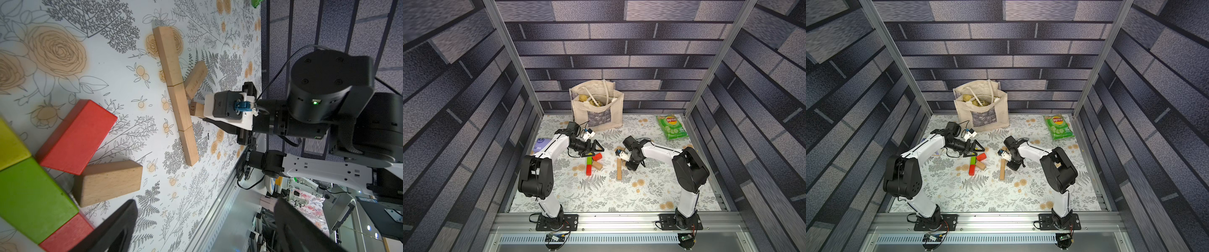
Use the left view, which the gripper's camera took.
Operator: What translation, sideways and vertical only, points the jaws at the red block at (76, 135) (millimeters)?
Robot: left: 110mm / up: 26mm
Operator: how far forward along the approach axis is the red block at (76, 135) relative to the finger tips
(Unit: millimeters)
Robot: 43mm
